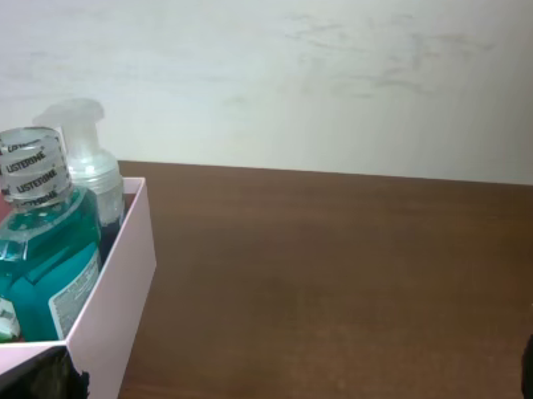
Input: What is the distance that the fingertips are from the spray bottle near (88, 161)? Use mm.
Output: Roughly 252 mm.
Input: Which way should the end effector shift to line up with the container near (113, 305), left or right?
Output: Left.
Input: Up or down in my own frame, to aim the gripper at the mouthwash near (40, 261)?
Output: Down.
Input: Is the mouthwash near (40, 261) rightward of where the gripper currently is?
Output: No.
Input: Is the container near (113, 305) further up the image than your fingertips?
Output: Yes.
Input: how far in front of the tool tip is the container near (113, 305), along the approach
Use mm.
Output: Roughly 152 mm.
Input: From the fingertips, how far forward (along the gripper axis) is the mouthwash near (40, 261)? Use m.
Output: Roughly 0.116 m.
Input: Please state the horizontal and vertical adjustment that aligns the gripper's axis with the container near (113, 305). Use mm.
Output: Left 108 mm / down 97 mm.
